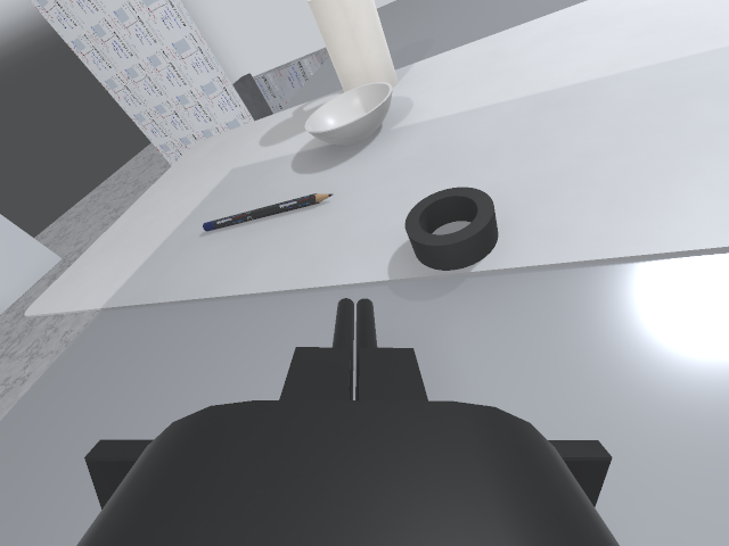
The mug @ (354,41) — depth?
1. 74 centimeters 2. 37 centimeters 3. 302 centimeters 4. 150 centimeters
2
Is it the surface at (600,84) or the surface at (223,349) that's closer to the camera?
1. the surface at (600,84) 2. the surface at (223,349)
2
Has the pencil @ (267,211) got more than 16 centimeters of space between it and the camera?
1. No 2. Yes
2
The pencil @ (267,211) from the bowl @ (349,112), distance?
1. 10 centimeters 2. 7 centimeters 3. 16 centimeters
3
